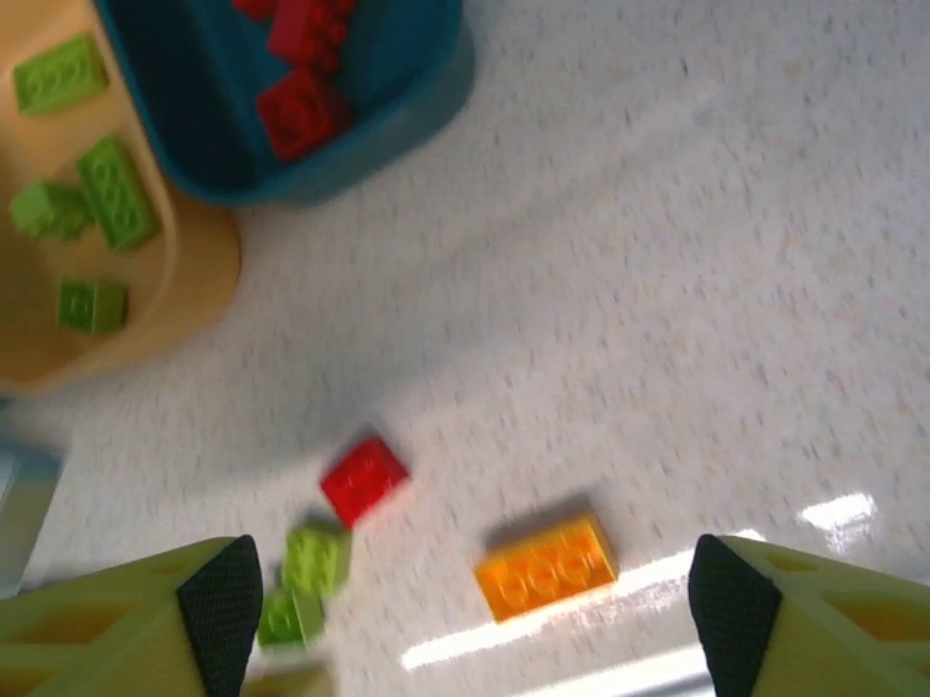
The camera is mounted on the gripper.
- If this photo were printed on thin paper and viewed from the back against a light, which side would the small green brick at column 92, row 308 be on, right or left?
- Right.
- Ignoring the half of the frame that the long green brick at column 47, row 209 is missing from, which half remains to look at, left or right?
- Left.
